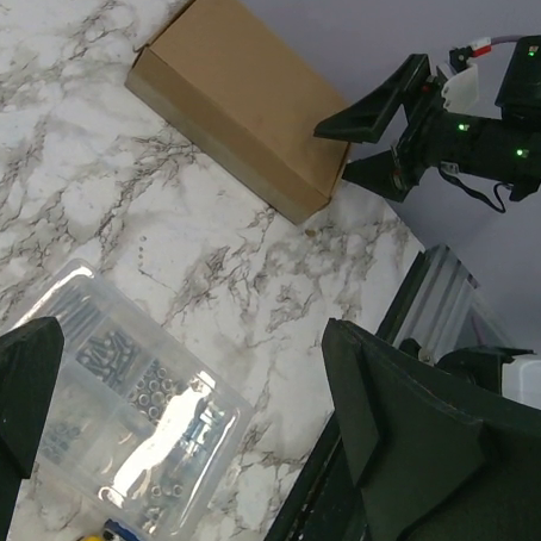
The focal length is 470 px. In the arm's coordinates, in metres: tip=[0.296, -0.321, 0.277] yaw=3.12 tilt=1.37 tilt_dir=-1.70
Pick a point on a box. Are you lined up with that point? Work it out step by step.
Box: at (215, 72)
Where the gripper would land if lowered straight down: (34, 432)
Error right in the picture ≈ 0.114 m
Error up in the picture ≈ 0.376 m
Picture right, in the arm's axes = (cos(yaw), sin(yaw)) = (cos(3.12), sin(3.12)) = (-1.000, 0.022)
Picture up, in the arm's axes = (-sin(yaw), cos(yaw)) = (-0.022, -1.000)
Move = error right × picture right + error up × picture up = 0.114 × (-1.000, 0.022) + 0.376 × (-0.022, -1.000) = (-0.122, -0.373) m
Goal = tip + move = (0.296, -0.321) + (-0.122, -0.373) = (0.174, -0.694) m
Length of the move = √((-0.122)² + (-0.373)²) = 0.392 m
Lined up (within 0.02 m)? 0.392 ≥ 0.02, so no
